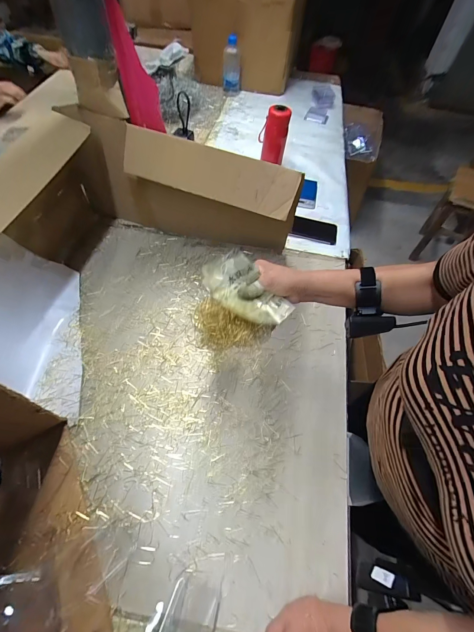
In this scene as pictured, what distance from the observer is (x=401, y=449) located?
360 mm

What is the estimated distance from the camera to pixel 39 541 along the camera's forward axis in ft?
1.434

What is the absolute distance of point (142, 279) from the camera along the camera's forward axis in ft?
2.428

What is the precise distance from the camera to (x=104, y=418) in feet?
1.803

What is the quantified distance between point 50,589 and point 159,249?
67.6 centimetres

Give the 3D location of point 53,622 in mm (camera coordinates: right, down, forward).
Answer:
(-244, 408, 394)

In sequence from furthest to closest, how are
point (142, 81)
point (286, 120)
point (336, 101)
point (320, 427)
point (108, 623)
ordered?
point (336, 101)
point (286, 120)
point (142, 81)
point (320, 427)
point (108, 623)

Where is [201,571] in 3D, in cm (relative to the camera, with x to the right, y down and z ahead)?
(-5.2, 38.1, 44.1)

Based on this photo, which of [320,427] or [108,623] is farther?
[320,427]

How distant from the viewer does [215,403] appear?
0.572 metres

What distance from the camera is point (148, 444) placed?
53.0 centimetres

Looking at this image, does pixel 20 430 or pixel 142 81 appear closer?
pixel 20 430

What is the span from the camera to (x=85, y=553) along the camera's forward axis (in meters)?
0.441

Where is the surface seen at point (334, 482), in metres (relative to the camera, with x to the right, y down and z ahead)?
(0.169, 0.289, 0.514)

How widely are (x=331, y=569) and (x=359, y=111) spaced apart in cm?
264.2

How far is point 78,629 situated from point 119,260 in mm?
674

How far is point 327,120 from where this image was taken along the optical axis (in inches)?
53.53

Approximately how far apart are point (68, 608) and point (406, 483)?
0.481 metres

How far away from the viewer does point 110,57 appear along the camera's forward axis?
57.6 centimetres

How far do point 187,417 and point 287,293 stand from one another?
0.299 m

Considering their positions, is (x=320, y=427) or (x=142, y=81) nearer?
(x=320, y=427)

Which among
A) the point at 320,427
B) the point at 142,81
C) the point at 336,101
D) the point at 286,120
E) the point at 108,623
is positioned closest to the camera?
the point at 108,623

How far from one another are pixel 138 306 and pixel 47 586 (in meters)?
0.483
